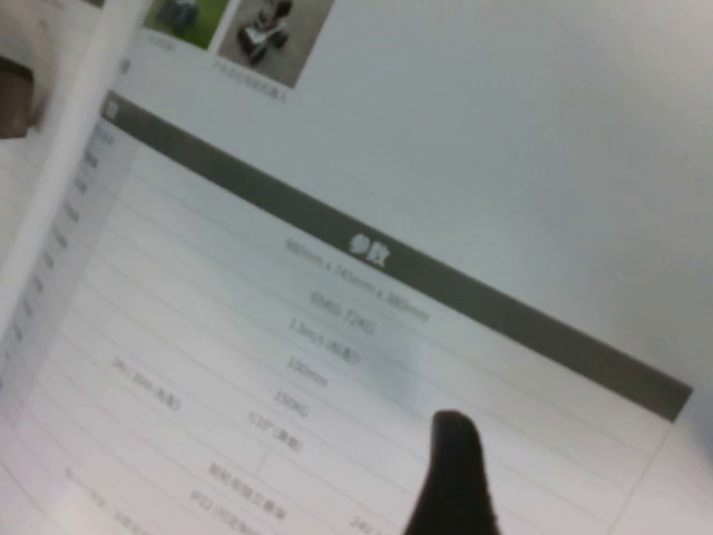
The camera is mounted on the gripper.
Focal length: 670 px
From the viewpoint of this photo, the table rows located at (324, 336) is 6 in away.
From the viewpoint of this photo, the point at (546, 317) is 6 in away.
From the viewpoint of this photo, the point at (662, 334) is 5 in away.
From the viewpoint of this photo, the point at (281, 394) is 6 in away.
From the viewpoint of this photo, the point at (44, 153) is 8 in away.
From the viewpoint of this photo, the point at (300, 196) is 6 in away.
